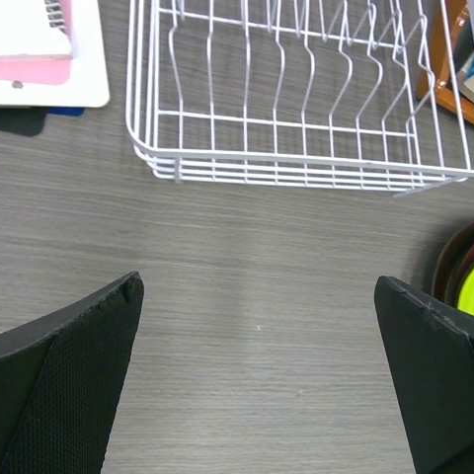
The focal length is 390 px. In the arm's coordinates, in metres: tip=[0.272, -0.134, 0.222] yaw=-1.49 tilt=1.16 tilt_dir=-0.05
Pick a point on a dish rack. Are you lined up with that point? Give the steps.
Dish rack: pixel (277, 93)
Where the gripper would land if lowered straight down: (200, 319)
Offset right in the picture ≈ 0.068 m
Offset up in the picture ≈ 0.229 m
Picture right, in the arm's axes = (cos(yaw), sin(yaw)) = (cos(-1.49), sin(-1.49)) = (0.081, -0.997)
Picture up, in the arm's axes = (-sin(yaw), cos(yaw)) = (0.997, 0.081)
Move = offset right × picture right + offset up × picture up = 0.068 × (0.081, -0.997) + 0.229 × (0.997, 0.081) = (0.234, -0.049) m
New position = tip + move = (0.272, -0.134) + (0.234, -0.049) = (0.506, -0.183) m
Length of the move = √(0.234² + (-0.049)²) = 0.239 m
Lined up (within 0.02 m)? 0.239 ≥ 0.02, so no
